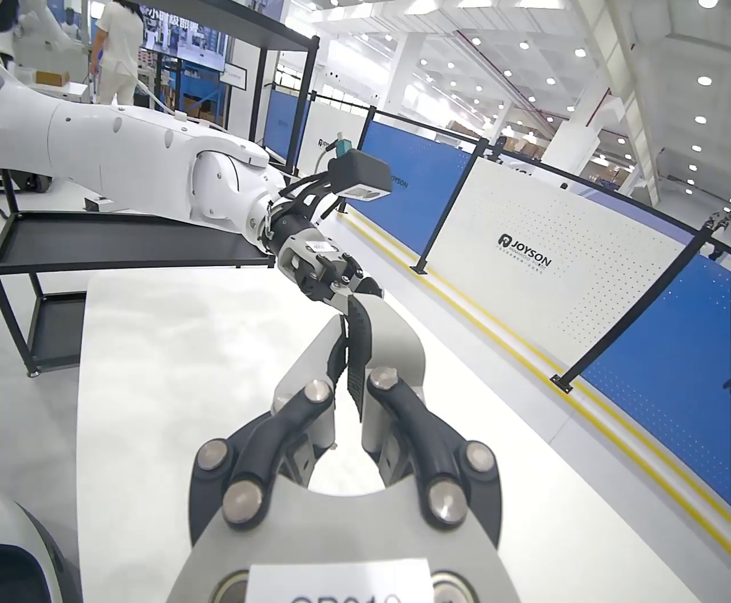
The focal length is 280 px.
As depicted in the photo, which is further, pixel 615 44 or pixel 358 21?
pixel 358 21

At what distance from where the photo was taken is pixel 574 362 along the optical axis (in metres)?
1.301

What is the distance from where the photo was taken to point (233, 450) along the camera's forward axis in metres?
0.072

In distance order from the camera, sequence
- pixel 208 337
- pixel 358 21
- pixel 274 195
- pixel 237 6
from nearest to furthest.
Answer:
pixel 274 195
pixel 208 337
pixel 237 6
pixel 358 21

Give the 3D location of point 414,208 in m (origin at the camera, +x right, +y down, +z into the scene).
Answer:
(0.419, -0.636, 1.841)

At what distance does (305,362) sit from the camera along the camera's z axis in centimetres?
9.8

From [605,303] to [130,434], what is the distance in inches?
64.40

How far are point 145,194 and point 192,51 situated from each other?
336.9 cm

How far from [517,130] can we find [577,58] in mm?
1343

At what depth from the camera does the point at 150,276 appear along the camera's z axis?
1.555 feet

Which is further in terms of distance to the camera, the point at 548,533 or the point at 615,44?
the point at 615,44

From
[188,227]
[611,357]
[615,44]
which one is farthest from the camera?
[615,44]

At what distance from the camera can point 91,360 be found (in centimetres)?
32.8

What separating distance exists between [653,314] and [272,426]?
1.849 metres

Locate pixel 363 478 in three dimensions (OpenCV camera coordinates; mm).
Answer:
(13, 195, 311)

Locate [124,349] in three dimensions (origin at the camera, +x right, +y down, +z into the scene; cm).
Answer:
(-28.9, 5.8, 35.2)

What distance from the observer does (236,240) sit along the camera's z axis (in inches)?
39.54

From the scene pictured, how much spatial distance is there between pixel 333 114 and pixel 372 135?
2.679 feet

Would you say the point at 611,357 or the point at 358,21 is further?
the point at 358,21

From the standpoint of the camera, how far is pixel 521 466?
39.2 cm

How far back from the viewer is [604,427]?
58.27 inches

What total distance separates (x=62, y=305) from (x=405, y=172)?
1.885 m

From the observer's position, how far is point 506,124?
4987 millimetres
